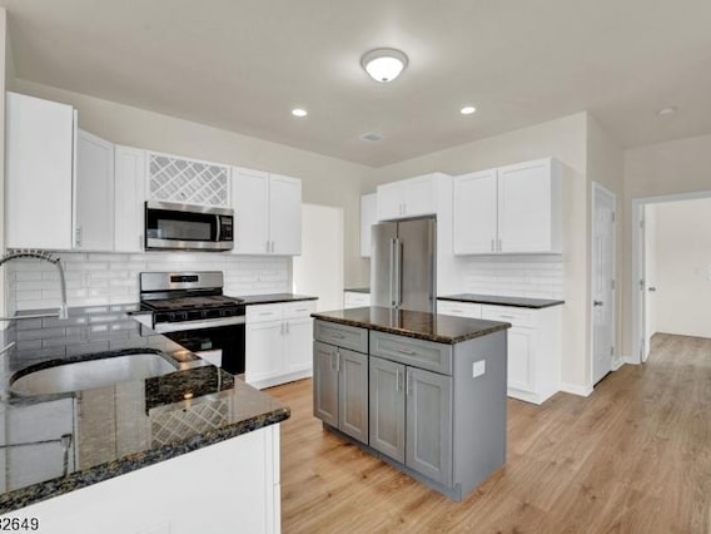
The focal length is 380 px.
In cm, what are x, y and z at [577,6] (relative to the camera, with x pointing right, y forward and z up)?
(128, 213, 150)

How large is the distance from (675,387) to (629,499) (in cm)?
256

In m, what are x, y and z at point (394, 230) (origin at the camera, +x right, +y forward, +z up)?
(0.49, 4.66, 0.46)

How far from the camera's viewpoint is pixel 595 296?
387 centimetres

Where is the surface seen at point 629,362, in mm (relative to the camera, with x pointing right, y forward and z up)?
(3553, 4766, -1242)

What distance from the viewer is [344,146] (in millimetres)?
4803

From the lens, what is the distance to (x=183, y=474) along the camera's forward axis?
887 millimetres

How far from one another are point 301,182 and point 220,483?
3.93 m

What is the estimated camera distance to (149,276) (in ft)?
12.1

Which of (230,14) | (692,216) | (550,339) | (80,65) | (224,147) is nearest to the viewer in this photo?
(230,14)

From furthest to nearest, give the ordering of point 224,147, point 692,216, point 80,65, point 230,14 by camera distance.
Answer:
point 692,216 > point 224,147 > point 80,65 > point 230,14

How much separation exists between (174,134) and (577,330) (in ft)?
14.8

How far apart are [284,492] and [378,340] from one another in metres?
1.01

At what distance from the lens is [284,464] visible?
8.10 ft

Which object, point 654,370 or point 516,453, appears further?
point 654,370

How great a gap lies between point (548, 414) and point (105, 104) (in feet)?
15.8

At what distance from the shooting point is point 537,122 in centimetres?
389

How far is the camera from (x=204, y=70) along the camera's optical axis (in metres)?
2.97

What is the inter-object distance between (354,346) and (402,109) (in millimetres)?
2365

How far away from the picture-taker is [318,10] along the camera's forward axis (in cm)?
224

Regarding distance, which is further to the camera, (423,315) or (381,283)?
(381,283)

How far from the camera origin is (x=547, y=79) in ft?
9.81

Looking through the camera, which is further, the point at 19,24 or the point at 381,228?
the point at 381,228
